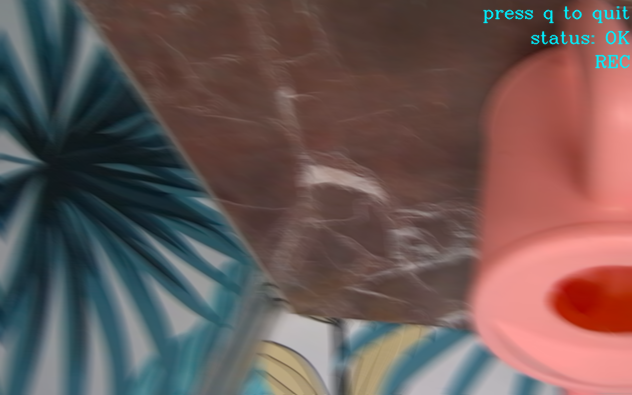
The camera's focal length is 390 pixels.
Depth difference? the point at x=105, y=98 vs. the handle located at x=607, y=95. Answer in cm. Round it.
Around 28 centimetres, I think.
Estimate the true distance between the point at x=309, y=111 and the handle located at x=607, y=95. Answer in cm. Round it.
Straight line: 19 centimetres.
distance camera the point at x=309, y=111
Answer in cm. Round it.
Depth: 27 centimetres.
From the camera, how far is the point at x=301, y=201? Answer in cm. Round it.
Depth: 33 centimetres.
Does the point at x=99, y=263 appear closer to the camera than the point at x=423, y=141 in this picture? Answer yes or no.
no
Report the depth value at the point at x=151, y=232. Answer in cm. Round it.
The camera is 41 centimetres from the point at x=151, y=232.
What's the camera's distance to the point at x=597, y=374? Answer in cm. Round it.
14 centimetres from the camera.
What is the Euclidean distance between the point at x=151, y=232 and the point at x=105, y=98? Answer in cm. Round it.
The distance is about 12 centimetres.
